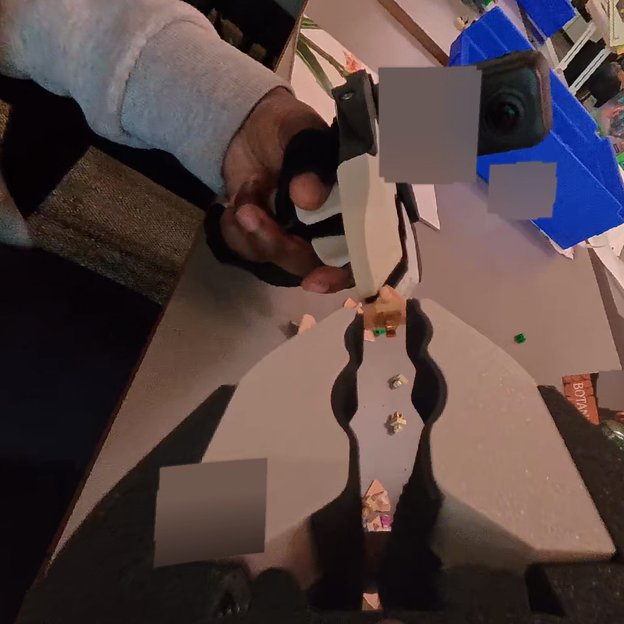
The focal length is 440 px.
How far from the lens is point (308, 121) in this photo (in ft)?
0.779

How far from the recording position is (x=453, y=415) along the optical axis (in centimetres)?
8.0

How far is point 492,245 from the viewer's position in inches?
19.69

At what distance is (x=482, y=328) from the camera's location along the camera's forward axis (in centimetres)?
40.3

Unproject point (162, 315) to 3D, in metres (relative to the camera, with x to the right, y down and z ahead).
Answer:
(-0.072, 0.003, 0.248)

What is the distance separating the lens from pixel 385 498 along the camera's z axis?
25.1cm

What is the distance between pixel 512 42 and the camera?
2.017ft

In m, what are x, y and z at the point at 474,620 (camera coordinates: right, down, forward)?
(0.020, 0.037, 0.047)

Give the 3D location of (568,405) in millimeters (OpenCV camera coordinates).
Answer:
(52, 19, 79)

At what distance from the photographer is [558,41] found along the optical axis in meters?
3.720

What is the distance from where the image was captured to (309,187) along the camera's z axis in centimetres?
18.4

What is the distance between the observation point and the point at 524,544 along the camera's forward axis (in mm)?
56

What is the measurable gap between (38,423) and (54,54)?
0.222m

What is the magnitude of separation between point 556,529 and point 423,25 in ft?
2.581
